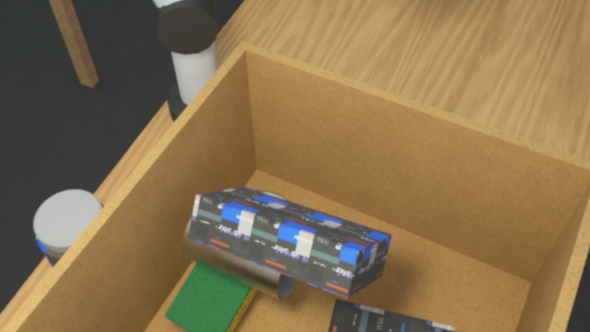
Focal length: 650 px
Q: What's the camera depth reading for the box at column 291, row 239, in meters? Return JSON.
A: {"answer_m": 0.542}
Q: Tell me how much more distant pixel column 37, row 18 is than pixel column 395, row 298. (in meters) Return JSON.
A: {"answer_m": 1.411}
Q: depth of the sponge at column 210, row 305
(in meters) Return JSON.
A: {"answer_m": 0.704}
